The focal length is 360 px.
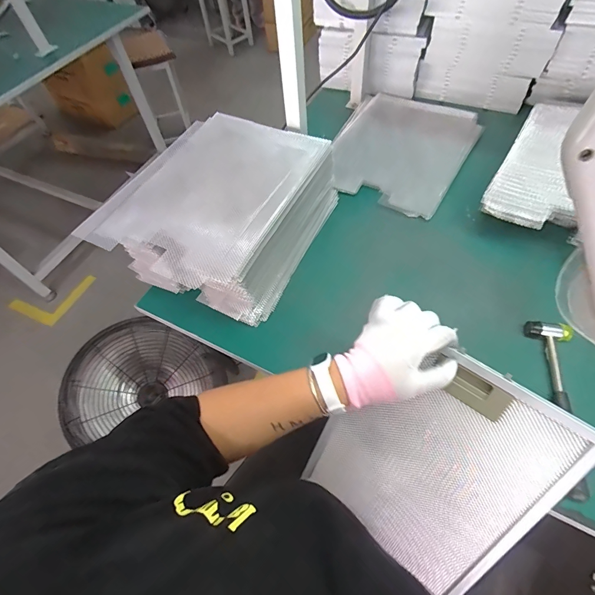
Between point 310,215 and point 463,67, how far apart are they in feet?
1.821

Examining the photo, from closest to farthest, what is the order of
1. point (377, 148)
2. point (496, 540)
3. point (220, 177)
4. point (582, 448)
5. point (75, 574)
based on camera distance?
point (75, 574) → point (582, 448) → point (496, 540) → point (220, 177) → point (377, 148)

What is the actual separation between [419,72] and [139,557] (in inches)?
40.79

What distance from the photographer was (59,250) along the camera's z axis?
1.489m

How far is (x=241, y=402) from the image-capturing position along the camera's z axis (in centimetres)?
42.0

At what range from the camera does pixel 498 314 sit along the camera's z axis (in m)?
0.607

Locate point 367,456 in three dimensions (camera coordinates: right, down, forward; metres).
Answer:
(0.105, 0.240, 0.538)

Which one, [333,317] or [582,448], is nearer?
[582,448]

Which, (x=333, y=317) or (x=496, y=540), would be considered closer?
(x=496, y=540)

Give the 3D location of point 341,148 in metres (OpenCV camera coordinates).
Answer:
(0.098, -0.333, 0.797)

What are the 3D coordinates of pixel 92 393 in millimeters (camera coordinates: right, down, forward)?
(-555, 259, 964)

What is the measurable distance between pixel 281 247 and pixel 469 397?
0.347 m

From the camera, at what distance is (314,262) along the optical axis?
0.710 meters

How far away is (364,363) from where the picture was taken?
0.406 metres

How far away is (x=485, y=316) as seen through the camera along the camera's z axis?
24.18 inches

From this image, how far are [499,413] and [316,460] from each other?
0.938 ft

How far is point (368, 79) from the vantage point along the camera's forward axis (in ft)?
2.998

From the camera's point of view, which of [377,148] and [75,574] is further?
[377,148]

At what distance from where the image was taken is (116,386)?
99.4 centimetres

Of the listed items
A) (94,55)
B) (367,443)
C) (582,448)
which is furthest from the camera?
(94,55)

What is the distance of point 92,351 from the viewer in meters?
0.959

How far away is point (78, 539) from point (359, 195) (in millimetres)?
686

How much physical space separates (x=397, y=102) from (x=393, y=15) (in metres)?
0.175
